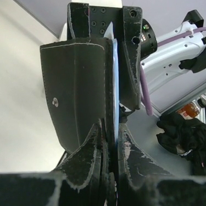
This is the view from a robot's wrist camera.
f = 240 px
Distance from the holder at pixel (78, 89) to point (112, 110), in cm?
Around 3.9 centimetres, point to point.
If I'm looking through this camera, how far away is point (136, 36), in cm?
Around 23.6 centimetres.
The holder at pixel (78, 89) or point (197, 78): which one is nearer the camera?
The holder at pixel (78, 89), by the look of it.
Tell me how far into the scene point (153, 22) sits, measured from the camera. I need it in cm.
Maybe 80.7 centimetres.
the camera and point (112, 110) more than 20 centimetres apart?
no
